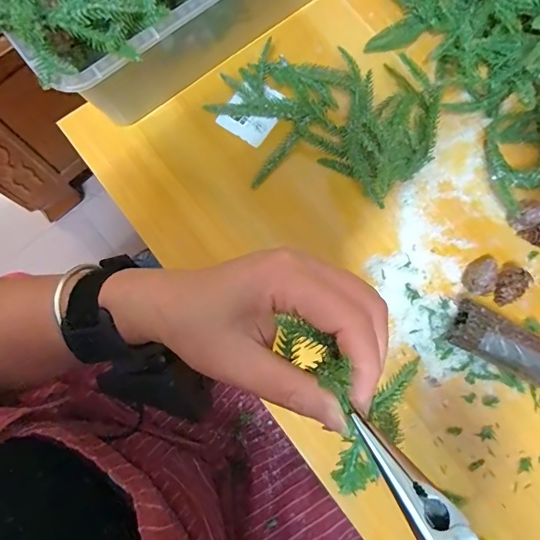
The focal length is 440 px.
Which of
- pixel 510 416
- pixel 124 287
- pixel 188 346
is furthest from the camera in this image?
pixel 510 416

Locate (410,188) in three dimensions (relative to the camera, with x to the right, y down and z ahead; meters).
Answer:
(0.127, -0.074, 0.401)

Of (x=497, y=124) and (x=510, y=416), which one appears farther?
(x=497, y=124)

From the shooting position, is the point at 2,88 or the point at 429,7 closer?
the point at 429,7

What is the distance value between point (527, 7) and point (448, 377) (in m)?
0.32

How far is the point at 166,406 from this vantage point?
418 millimetres

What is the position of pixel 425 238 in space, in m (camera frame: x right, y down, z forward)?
(0.138, -0.028, 0.392)

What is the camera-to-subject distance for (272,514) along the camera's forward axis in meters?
0.40

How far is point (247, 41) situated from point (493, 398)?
0.39m

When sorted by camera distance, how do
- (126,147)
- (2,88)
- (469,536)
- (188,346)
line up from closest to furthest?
(469,536) < (188,346) < (126,147) < (2,88)

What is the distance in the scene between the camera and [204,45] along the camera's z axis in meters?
0.39

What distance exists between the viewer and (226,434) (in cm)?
44.4

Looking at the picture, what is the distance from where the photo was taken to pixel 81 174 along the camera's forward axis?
2.776ft

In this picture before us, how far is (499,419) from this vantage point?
0.36 m

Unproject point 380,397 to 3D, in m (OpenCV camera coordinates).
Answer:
(0.047, 0.055, 0.189)

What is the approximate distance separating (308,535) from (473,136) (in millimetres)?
391

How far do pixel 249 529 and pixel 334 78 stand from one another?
41.0cm

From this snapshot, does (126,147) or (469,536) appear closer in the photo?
(469,536)

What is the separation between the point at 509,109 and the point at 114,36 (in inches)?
13.75

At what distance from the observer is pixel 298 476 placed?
1.341 feet

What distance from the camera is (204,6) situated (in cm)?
28.4

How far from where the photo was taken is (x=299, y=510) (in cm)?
39.3

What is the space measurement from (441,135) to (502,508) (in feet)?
1.06
